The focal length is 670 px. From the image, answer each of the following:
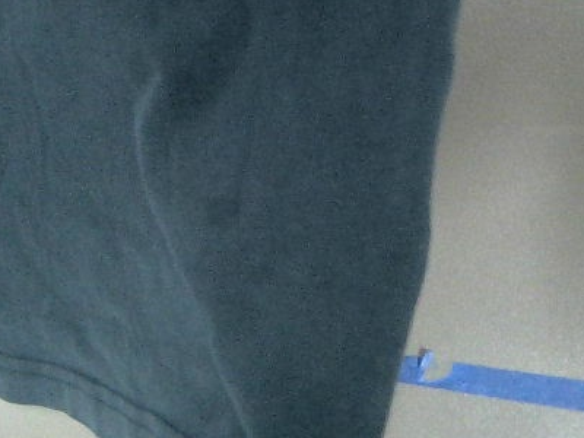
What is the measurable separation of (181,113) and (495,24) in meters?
0.095

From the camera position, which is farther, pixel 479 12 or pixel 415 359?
pixel 415 359

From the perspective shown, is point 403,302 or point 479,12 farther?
point 403,302

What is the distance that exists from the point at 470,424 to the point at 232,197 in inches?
4.07

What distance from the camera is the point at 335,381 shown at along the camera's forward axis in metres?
0.208

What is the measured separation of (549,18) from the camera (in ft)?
0.589

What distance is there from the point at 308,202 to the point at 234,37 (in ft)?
0.180

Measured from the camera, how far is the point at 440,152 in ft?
0.652

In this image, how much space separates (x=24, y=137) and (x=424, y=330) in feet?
0.509

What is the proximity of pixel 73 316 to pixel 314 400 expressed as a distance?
104mm

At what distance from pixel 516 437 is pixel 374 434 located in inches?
1.73

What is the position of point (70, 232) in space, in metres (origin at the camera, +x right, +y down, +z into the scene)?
(-0.081, 0.005, 0.247)

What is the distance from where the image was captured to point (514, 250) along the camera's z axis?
200mm

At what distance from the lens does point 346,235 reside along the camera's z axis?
203 millimetres

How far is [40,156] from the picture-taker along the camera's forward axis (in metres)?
0.242

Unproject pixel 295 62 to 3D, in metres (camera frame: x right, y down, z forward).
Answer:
(0.001, -0.046, 0.197)

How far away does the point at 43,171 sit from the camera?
0.797ft

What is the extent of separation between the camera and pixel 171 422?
9.86 inches

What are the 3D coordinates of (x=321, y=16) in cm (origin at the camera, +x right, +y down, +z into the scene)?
(0.9, -5.9, 19.3)

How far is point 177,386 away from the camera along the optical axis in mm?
245
